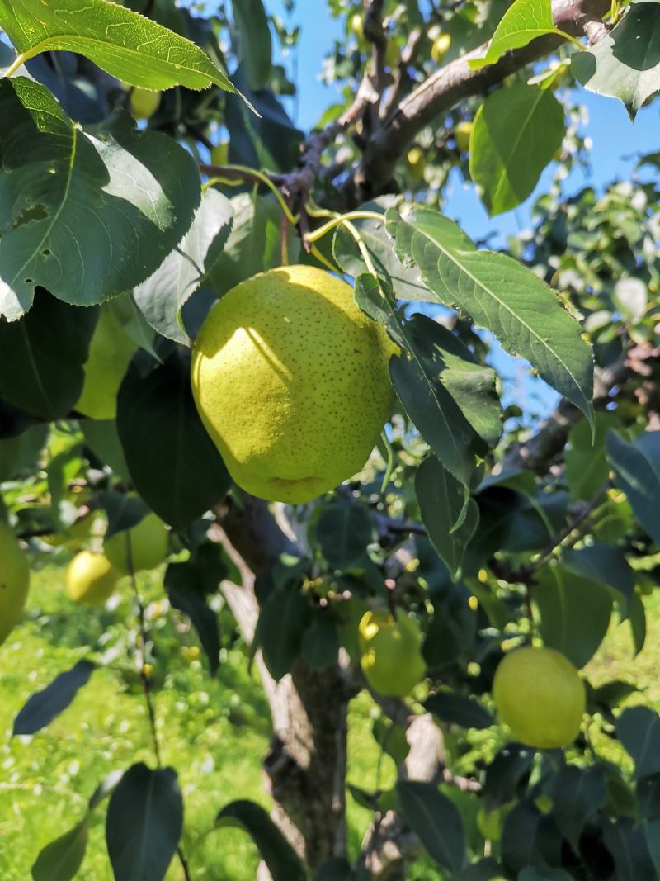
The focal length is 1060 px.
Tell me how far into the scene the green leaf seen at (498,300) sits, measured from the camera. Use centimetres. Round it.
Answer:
45cm
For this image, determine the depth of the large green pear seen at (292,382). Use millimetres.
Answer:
466mm
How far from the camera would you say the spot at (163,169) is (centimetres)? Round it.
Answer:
44cm
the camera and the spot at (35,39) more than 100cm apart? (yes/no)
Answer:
no
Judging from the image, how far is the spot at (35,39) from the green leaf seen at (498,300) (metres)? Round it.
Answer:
0.21m
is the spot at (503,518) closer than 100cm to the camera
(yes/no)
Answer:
yes
